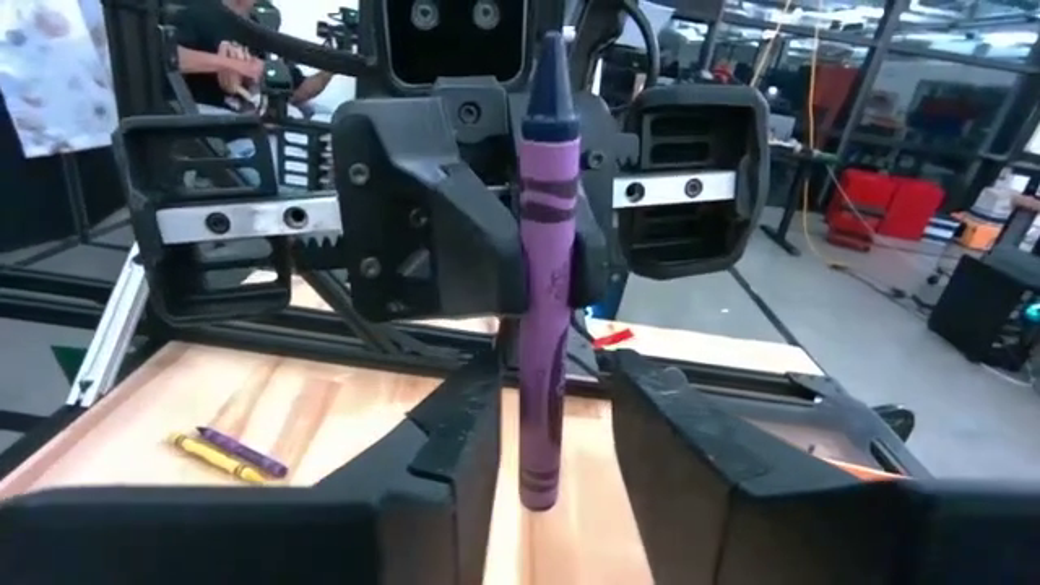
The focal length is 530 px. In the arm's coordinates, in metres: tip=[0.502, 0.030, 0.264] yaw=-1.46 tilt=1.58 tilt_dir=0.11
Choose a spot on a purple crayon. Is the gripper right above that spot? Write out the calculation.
Purple crayon: pixel (550, 140)
Going straight down, the gripper lands: below the picture
Offset right in the picture ~ -0.013 m
Offset up in the picture ~ -0.016 m (as if seen from straight overhead; perspective puts the point's pixel above the landing spot)
Picture right, in the arm's axes = (cos(yaw), sin(yaw)) = (cos(-1.46), sin(-1.46)) = (0.111, -0.994)
Picture up, in the arm's axes = (-sin(yaw), cos(yaw)) = (0.994, 0.111)
Move = offset right * picture right + offset up * picture up = -0.013 * (0.111, -0.994) + (-0.016) * (0.994, 0.111) = (-0.017, 0.011) m
New position = tip + move = (0.502, 0.030) + (-0.017, 0.011) = (0.485, 0.041) m
Length of the move = sqrt((-0.017)**2 + 0.011**2) = 0.02025 m
Lined up (within 0.02 m)? 0.02025 >= 0.02, so no
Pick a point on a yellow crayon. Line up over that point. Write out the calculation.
Yellow crayon: pixel (186, 444)
Going straight down, the gripper lands: below the picture
Offset right in the picture ~ -0.240 m
Offset up in the picture ~ 0.254 m
Picture right, in the arm's axes = (cos(yaw), sin(yaw)) = (cos(-1.46), sin(-1.46)) = (0.111, -0.994)
Picture up, in the arm's axes = (-sin(yaw), cos(yaw)) = (0.994, 0.111)
Move = offset right * picture right + offset up * picture up = -0.240 * (0.111, -0.994) + 0.254 * (0.994, 0.111) = (0.226, 0.267) m
New position = tip + move = (0.502, 0.030) + (0.226, 0.267) = (0.728, 0.297) m
Length of the move = sqrt(0.226**2 + 0.267**2) = 0.350 m
Lined up already (within 0.02 m)? 0.350 >= 0.02, so no
